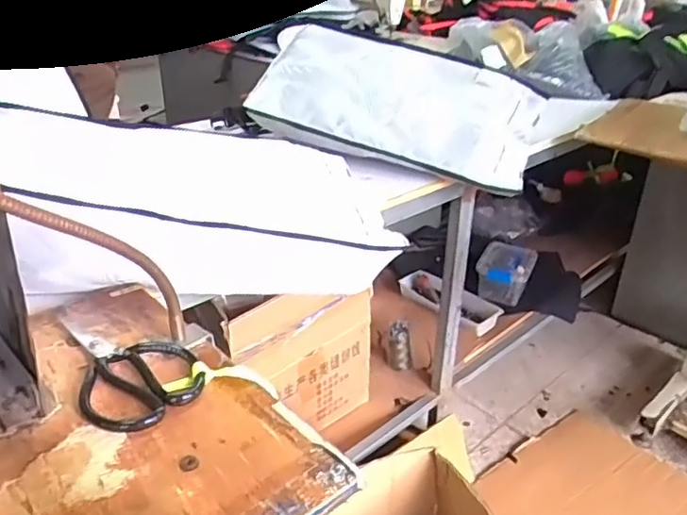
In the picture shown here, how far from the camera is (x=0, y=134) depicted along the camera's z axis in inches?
30.26

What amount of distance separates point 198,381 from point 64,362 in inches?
5.47

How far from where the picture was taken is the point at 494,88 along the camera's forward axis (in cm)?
123.6

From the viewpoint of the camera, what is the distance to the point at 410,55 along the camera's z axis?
1235mm

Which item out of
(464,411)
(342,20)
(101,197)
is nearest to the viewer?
(101,197)

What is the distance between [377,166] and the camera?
43.67 inches

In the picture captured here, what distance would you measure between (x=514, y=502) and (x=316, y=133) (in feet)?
3.158

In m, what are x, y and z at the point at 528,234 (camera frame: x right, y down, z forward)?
(0.664, -0.083, 2.162)

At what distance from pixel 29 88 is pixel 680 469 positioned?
177.5 cm

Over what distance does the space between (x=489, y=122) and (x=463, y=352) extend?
0.639 meters

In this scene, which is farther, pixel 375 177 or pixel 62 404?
pixel 375 177

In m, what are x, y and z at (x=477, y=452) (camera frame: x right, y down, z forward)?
(0.334, 0.484, 1.501)

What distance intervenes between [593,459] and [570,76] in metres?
1.043

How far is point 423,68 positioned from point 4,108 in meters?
0.768

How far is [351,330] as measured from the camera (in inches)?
49.62

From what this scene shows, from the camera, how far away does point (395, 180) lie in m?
1.107

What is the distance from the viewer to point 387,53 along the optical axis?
1238mm

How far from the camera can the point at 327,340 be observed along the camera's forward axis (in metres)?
1.217

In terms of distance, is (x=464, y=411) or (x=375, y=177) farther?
(x=464, y=411)

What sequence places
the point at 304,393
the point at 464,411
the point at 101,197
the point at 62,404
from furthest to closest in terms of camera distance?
the point at 464,411 > the point at 304,393 > the point at 101,197 > the point at 62,404

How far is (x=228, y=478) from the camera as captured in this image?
45.1 centimetres

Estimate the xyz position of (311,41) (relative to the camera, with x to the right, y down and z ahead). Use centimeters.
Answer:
(-6.6, -45.2, 126.0)

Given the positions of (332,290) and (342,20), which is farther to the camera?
(342,20)
